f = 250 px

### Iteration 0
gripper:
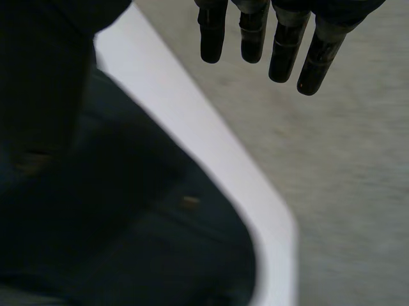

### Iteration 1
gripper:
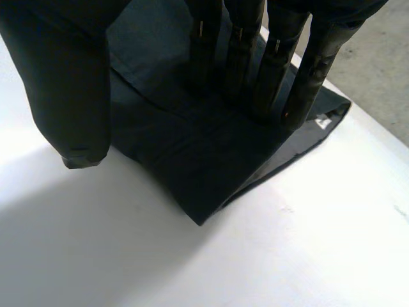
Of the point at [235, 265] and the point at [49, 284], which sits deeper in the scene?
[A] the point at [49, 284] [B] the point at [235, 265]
B
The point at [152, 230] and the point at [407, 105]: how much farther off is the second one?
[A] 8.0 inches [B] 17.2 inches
B
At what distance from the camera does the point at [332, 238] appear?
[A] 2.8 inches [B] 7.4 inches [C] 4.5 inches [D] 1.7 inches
B
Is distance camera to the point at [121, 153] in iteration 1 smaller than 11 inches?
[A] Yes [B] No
A
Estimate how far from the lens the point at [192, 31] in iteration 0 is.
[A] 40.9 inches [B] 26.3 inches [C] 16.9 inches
B
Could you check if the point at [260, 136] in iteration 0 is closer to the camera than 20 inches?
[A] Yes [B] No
B
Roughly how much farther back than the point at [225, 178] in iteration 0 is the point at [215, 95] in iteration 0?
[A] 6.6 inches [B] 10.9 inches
A
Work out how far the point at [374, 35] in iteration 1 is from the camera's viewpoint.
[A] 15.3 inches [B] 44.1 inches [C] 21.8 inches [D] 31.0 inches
C
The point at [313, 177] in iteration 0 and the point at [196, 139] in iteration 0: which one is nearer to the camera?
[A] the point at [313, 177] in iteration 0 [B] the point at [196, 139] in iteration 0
B
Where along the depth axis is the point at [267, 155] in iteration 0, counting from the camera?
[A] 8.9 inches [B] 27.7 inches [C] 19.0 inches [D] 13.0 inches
B
